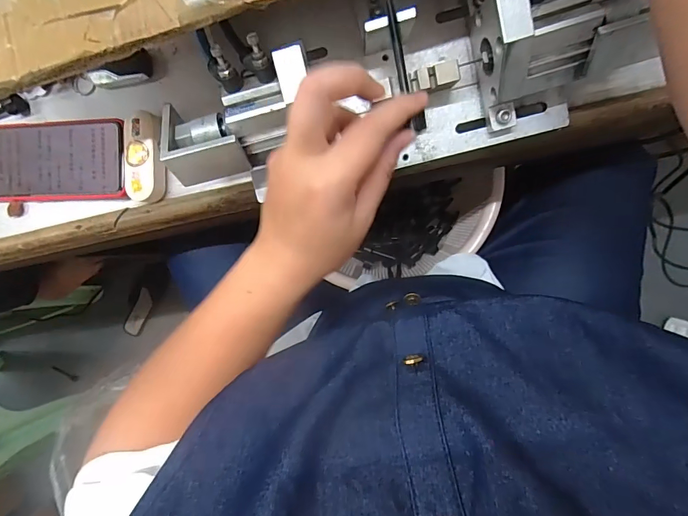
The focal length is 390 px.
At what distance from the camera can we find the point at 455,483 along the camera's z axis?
0.191m

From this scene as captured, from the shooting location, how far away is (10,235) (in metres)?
0.399

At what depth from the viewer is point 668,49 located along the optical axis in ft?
0.749

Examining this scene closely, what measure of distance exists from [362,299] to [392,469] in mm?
252

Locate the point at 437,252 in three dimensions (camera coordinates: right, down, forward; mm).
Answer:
(143, -8, 608)

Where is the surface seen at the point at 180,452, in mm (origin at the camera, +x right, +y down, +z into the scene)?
(-99, 118, 237)

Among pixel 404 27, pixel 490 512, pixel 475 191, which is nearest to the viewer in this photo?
pixel 490 512

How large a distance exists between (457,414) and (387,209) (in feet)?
1.427

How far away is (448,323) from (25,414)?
3.271 ft

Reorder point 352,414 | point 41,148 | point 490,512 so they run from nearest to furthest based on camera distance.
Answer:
1. point 490,512
2. point 352,414
3. point 41,148

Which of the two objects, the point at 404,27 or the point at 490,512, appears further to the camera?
the point at 404,27

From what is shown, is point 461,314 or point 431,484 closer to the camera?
point 431,484

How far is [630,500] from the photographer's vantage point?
6.43 inches

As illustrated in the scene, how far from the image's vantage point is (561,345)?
226 millimetres

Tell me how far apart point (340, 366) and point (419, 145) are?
0.205 metres

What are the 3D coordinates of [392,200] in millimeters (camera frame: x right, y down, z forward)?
(75, -89, 609)

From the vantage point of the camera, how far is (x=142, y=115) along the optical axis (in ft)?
1.191

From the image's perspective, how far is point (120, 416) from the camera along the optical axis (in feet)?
0.983

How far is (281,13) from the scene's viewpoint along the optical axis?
0.316m

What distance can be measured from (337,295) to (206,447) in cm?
27.3

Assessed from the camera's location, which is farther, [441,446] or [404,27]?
[404,27]

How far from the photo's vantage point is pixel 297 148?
0.709 feet

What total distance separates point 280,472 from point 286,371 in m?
0.075
